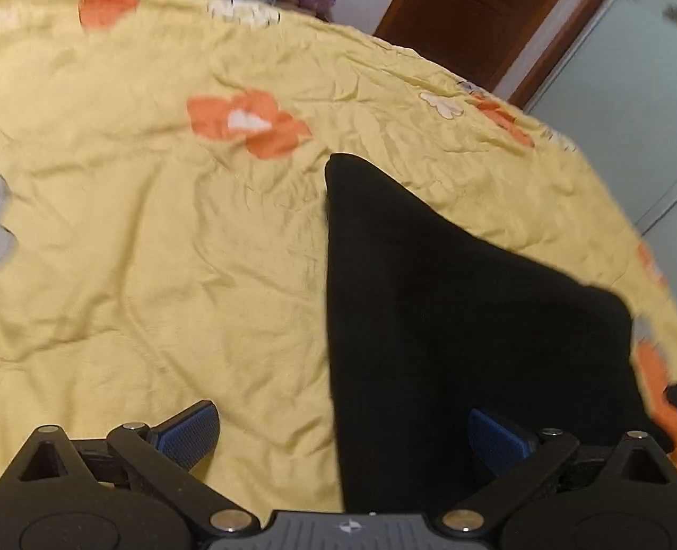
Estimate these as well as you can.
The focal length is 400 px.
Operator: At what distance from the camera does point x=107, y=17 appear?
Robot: It's roughly 32.1 cm from the lens.
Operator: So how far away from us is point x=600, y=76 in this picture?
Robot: About 98.7 cm from the camera.
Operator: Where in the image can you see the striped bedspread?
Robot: I don't see the striped bedspread anywhere in the frame.
